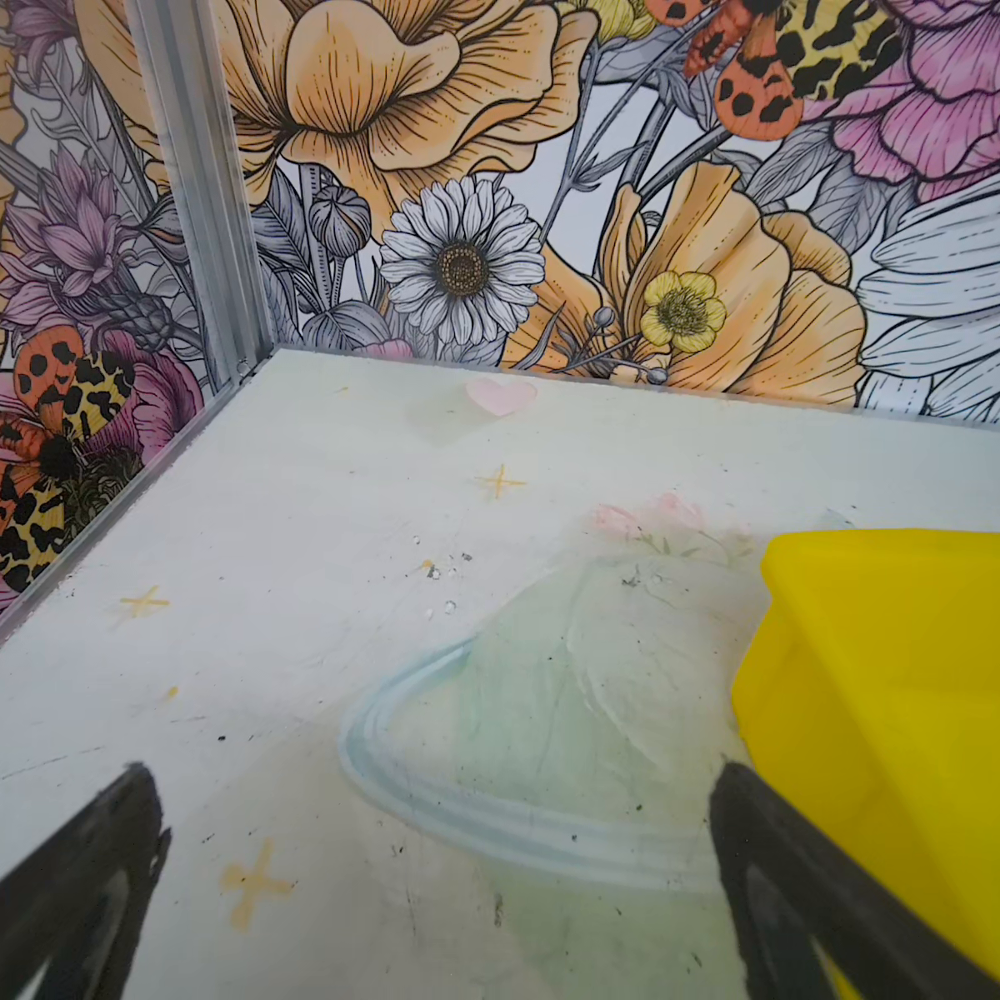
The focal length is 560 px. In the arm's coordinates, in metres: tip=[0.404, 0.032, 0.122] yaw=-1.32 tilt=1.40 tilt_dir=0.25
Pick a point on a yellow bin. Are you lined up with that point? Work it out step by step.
Yellow bin: pixel (994, 699)
Going straight down, the gripper lands: below the image
Error right in the image ≈ 0.229 m
Error up in the image ≈ 0.087 m
Image right, in the arm's axes = (cos(yaw), sin(yaw)) = (cos(-1.32), sin(-1.32)) = (0.248, -0.969)
Image up, in the arm's axes = (-sin(yaw), cos(yaw)) = (0.969, 0.248)
Move = error right × image right + error up × image up = 0.229 × (0.248, -0.969) + 0.087 × (0.969, 0.248) = (0.141, -0.200) m
Goal = tip + move = (0.404, 0.032) + (0.141, -0.200) = (0.545, -0.168) m
Distance to move = √(0.141² + (-0.200)²) = 0.245 m
Lined up (within 0.02 m)? 0.245 ≥ 0.02, so no
